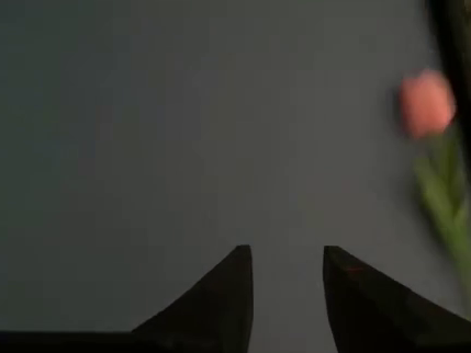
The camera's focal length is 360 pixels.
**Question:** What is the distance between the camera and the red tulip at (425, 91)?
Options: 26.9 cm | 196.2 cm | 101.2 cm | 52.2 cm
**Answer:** 26.9 cm

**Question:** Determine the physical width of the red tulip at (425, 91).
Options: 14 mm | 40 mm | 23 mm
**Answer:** 40 mm

